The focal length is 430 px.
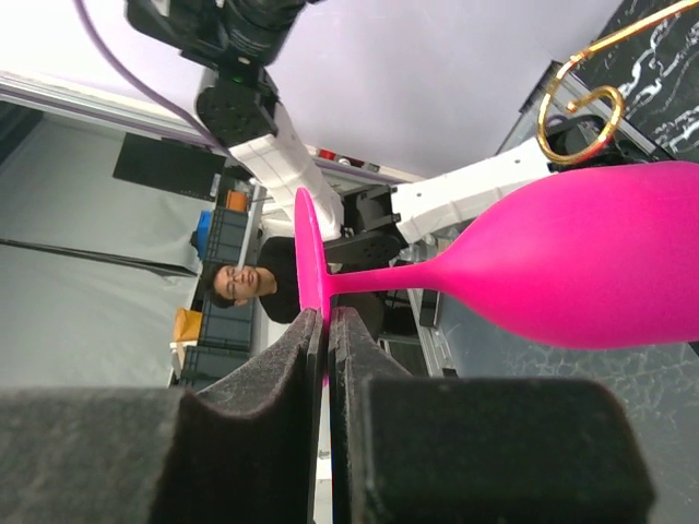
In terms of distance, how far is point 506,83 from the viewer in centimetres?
73.8

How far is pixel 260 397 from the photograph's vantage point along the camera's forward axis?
7.0 centimetres

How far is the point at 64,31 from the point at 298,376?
75.0 centimetres

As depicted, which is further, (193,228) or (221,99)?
(193,228)

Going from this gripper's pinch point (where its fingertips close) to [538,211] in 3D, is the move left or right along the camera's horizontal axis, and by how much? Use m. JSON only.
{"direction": "right", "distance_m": 0.080}

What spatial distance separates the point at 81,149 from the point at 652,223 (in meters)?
4.254

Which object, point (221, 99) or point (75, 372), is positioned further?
point (75, 372)

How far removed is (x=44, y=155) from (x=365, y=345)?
417.6 centimetres

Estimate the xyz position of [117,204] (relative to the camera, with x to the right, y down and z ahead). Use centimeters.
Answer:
(-181.0, -47.8, 331.5)

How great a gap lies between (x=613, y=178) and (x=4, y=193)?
3852mm

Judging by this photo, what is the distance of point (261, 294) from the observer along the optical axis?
6.709ft

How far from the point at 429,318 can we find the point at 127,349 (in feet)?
7.386

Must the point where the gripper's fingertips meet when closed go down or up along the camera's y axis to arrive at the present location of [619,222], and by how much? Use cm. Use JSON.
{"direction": "up", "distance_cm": 3.3}

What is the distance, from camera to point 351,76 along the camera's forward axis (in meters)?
0.705

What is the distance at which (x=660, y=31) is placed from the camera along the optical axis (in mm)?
546

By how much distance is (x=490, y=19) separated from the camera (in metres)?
0.660

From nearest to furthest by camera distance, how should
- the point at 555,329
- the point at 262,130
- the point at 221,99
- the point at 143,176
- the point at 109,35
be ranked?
1. the point at 555,329
2. the point at 221,99
3. the point at 262,130
4. the point at 109,35
5. the point at 143,176

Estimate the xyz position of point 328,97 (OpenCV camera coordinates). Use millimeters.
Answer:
(-38, -286, 727)

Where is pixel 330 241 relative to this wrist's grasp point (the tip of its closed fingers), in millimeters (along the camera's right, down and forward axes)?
(-17, -47, 392)

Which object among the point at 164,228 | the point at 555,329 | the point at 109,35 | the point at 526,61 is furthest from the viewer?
the point at 164,228

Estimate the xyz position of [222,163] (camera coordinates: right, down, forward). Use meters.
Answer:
(-0.273, -0.219, 0.913)

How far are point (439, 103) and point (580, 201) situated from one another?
2.139 feet

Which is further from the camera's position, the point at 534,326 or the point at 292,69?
the point at 292,69

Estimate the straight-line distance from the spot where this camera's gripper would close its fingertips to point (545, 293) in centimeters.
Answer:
8.0

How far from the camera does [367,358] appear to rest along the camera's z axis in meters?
0.093

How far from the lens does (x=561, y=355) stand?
23.72 inches

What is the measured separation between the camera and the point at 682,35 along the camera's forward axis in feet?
1.700
